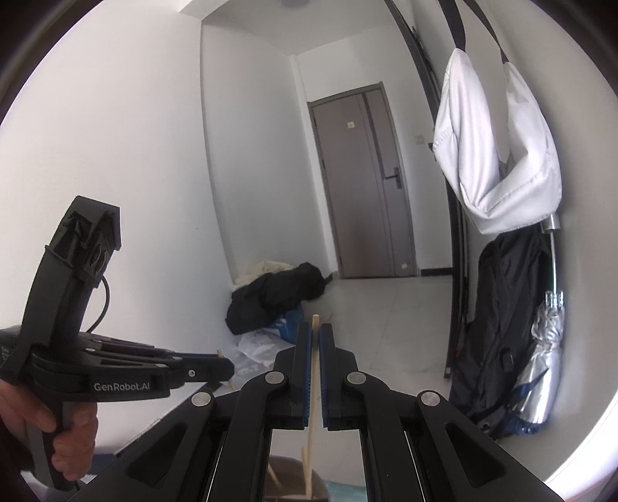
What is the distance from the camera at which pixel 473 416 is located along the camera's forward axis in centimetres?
28.8

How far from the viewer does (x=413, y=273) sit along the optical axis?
2.276 metres

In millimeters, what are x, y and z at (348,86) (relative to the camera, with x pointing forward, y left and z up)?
(1921, -341, 1882)

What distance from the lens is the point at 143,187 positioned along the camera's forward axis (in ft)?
2.678

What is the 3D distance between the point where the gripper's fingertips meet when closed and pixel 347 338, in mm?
1389

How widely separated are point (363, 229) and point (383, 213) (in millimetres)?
270

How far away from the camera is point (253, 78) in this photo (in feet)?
4.788

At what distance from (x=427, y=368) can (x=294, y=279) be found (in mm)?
815

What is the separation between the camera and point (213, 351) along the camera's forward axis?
1130 mm

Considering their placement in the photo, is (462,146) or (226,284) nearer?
(462,146)

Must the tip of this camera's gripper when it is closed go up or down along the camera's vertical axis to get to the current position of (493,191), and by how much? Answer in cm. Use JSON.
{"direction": "up", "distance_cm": 13.9}

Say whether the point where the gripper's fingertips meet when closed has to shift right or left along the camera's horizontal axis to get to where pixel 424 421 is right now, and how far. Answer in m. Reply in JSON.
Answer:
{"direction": "right", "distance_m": 0.031}

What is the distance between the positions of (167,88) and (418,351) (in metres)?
1.986

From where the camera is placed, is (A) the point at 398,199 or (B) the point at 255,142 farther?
(A) the point at 398,199

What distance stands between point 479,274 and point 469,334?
0.495 feet

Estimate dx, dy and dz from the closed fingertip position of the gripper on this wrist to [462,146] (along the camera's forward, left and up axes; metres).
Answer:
(0.126, -0.206, 0.208)

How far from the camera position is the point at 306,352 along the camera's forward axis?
0.092 metres

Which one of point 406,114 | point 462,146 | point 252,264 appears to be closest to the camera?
point 462,146

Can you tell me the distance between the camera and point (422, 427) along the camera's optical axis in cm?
5.4

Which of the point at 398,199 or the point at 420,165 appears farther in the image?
the point at 398,199

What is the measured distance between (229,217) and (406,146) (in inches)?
67.05

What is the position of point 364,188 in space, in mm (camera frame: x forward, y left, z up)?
(2236, -483, 793)

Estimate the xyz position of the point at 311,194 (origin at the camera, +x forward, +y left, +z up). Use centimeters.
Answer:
(229.4, 3.7, 74.2)

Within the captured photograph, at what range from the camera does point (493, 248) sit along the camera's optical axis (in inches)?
12.55

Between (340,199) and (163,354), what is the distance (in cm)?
239.0

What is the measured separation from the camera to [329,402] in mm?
69

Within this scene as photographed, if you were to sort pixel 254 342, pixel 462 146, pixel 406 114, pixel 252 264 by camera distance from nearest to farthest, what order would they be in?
1. pixel 462 146
2. pixel 254 342
3. pixel 252 264
4. pixel 406 114
